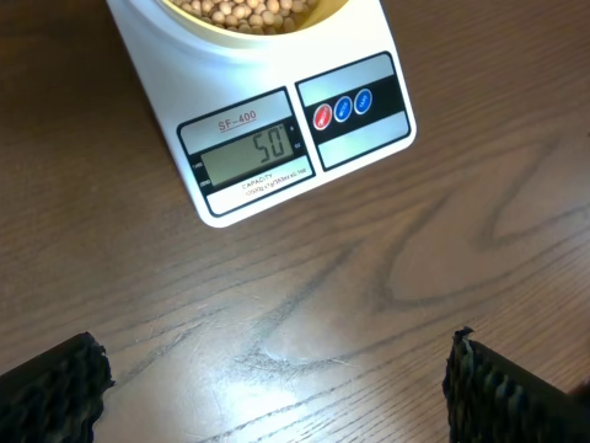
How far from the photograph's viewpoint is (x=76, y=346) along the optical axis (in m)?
0.089

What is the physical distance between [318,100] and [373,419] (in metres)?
0.215

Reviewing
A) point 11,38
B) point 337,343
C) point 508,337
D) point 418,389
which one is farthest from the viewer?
point 508,337

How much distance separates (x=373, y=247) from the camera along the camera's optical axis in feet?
0.896

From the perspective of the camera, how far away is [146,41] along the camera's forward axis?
203 mm

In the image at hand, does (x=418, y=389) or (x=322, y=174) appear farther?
(x=418, y=389)

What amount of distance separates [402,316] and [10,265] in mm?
243

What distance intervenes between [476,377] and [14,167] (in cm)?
23.2

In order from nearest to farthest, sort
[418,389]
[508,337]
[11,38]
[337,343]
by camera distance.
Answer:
1. [11,38]
2. [337,343]
3. [418,389]
4. [508,337]

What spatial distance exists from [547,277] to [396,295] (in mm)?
137

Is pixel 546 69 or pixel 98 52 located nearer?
pixel 98 52

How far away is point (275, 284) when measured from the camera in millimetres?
253

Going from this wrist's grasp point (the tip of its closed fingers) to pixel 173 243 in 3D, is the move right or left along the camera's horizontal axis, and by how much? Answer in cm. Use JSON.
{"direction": "left", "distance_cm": 6.7}

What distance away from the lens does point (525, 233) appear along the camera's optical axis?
12.33 inches

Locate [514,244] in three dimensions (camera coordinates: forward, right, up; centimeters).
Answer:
(31.0, 16.8, -1.7)

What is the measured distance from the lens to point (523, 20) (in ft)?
1.008

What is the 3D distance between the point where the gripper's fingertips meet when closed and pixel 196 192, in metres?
0.143

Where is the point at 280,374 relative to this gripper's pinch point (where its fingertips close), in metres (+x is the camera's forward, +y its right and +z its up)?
(0.160, -0.005, -0.064)

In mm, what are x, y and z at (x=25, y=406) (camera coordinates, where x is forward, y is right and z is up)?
(72, -50, -34)

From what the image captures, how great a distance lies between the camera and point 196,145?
0.216 metres

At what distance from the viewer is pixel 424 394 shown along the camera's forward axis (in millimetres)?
289

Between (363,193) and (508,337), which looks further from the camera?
(508,337)

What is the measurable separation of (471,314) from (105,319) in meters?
0.251

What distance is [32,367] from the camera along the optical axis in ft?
0.247

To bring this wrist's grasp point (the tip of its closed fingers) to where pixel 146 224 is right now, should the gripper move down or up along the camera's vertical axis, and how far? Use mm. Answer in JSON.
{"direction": "up", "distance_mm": 32}

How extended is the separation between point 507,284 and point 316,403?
17.0 cm

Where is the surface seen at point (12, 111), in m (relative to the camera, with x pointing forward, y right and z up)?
(0.205, -0.151, 0.059)
